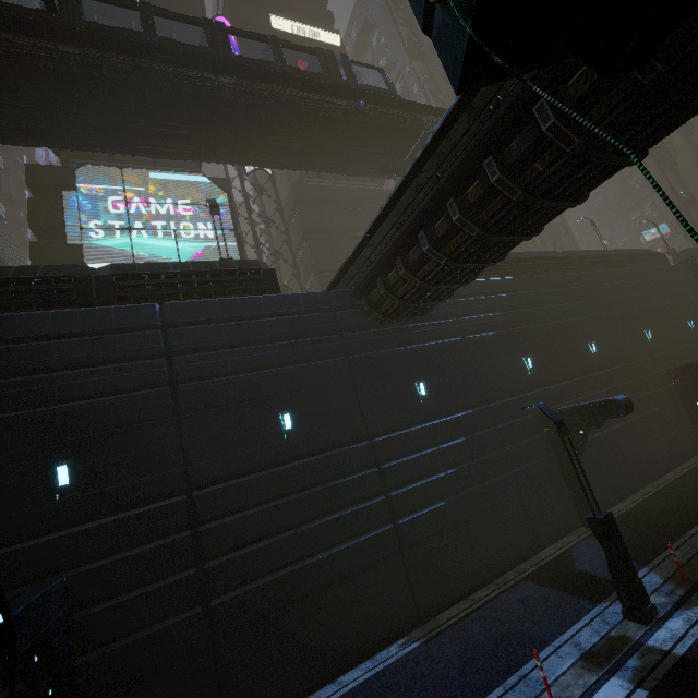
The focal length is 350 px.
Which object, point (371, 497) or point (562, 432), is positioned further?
point (371, 497)

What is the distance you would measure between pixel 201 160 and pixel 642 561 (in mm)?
26465

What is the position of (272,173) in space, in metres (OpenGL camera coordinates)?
(-6.29, 14.31, -28.53)

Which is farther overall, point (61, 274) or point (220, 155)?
point (220, 155)

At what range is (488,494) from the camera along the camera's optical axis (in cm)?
1359

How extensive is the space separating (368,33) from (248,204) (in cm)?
4065

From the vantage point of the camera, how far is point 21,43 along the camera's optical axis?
523 inches

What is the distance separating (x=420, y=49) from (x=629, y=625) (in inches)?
2121

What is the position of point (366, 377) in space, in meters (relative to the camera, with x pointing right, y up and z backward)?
(0.70, -1.12, -13.48)

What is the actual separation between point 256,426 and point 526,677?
9256mm

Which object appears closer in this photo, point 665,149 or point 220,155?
point 220,155

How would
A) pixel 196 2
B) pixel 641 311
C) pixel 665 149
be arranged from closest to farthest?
pixel 641 311 → pixel 196 2 → pixel 665 149

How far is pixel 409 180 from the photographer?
9180 mm

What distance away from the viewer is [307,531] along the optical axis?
1067 cm

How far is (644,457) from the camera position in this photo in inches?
718

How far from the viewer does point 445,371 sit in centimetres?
1507

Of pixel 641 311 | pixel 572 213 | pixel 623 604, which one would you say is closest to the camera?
pixel 623 604

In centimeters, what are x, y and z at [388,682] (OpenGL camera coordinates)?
(103, -865, -906)

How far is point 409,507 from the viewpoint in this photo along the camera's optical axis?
1219 cm

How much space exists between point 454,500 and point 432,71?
5138cm

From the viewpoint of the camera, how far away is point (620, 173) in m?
64.0

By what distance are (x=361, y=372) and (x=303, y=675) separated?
356 inches

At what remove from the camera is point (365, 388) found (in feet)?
43.7
